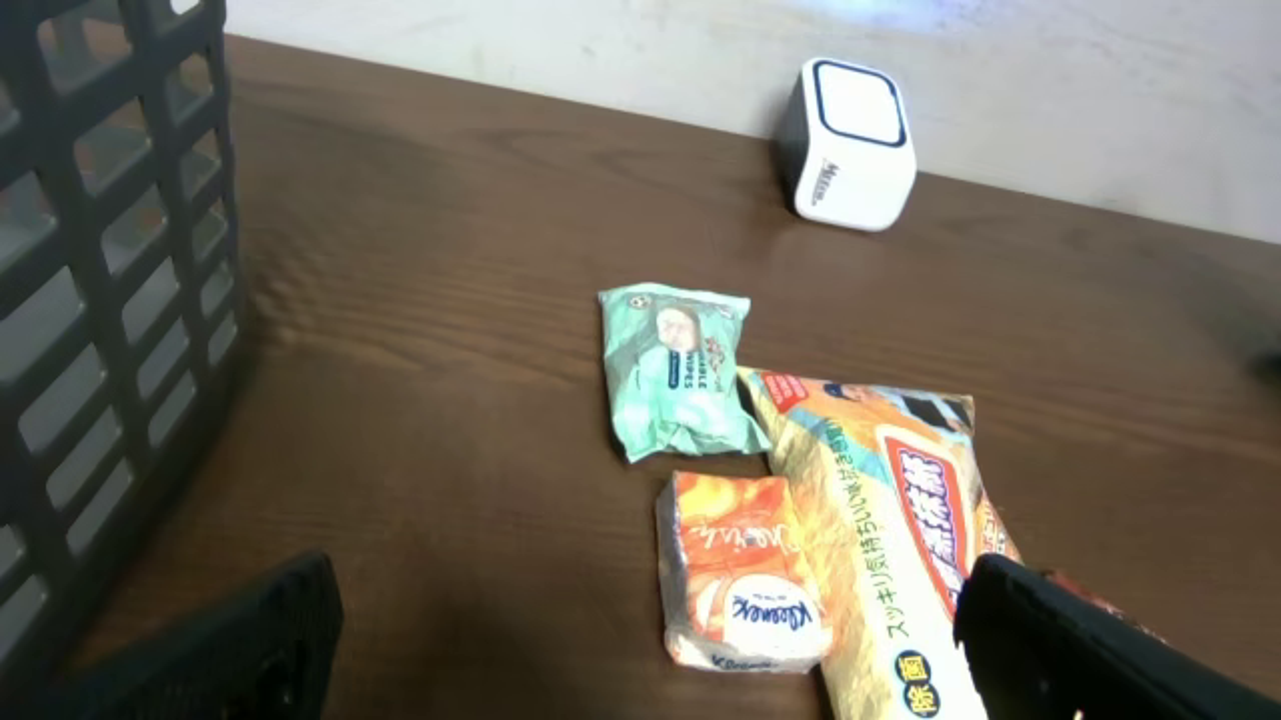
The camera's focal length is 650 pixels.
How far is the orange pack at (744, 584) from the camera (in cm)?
24.4
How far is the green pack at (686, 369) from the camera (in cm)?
31.0
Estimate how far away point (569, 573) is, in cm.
24.9
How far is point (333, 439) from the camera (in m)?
0.267
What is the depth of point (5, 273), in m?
0.123
